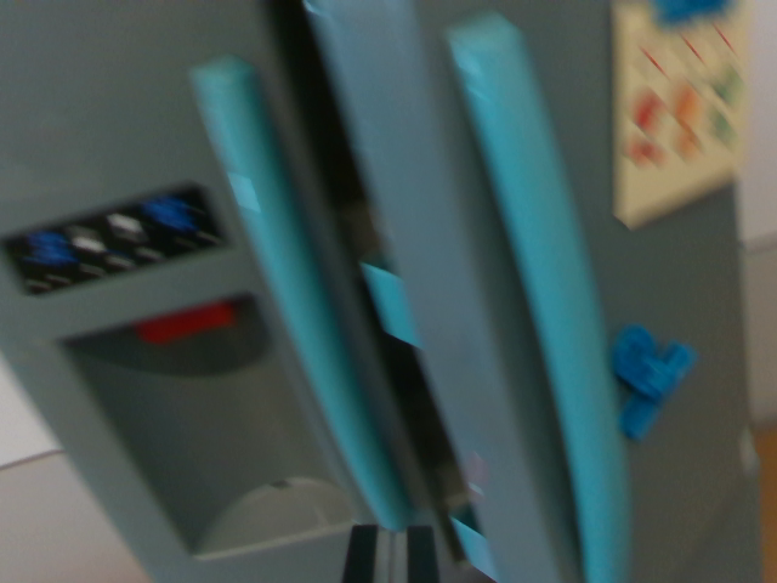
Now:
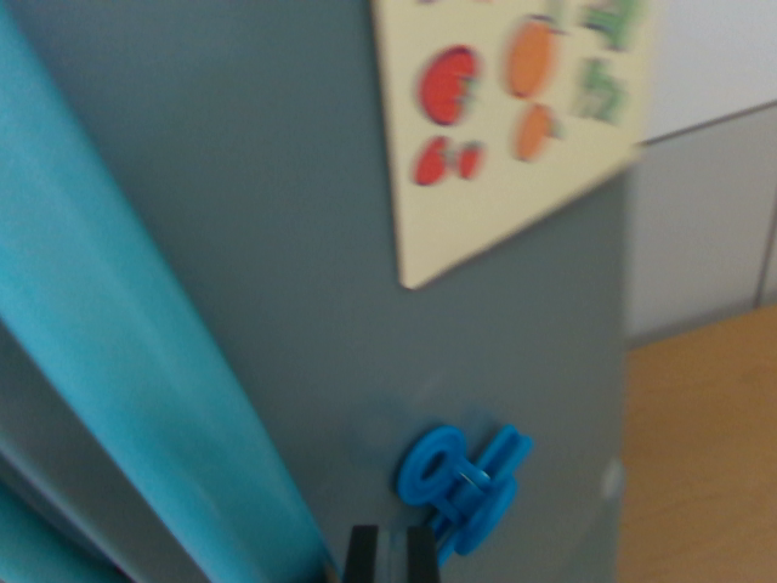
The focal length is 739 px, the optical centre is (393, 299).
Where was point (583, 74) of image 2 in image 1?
[712, 115]
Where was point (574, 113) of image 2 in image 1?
[708, 136]
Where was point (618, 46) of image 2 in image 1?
[735, 104]
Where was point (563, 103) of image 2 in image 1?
[704, 130]
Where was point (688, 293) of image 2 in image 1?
out of view
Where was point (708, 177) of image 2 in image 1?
out of view
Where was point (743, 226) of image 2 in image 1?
out of view
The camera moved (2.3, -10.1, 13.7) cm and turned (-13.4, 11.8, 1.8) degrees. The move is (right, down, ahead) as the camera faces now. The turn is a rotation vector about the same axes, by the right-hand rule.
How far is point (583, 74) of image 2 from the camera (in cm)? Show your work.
Same point in image 1: (712, 115)
Lens distortion: small
With the camera's turn undone = (712, 115) rotated by (13.4, -11.8, -1.8) degrees = (555, -73)
Disparity in y = -73 − 74 = -147 px
Pixels from centre = -73 − 299 = -372 px
Depth = (focal length × move down − pixels from centre × move ahead) ÷ disparity = (739 × (-10.1) − (-372) × 13.7) ÷ (-147) = (-7463.9 − (-5096.4)) ÷ (-147) = -2367.5 ÷ (-147) = 16.1 cm
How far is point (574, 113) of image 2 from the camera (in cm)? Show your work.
Same point in image 1: (708, 136)
Lens distortion: small
With the camera's turn undone = (708, 136) rotated by (13.4, -11.8, -1.8) degrees = (550, -50)
Disparity in y = -50 − 113 = -163 px
Pixels from centre = -50 − 299 = -349 px
Depth = (focal length × move down − pixels from centre × move ahead) ÷ disparity = (739 × (-10.1) − (-349) × 13.7) ÷ (-163) = (-7463.9 − (-4781.3)) ÷ (-163) = -2682.6 ÷ (-163) = 16.5 cm
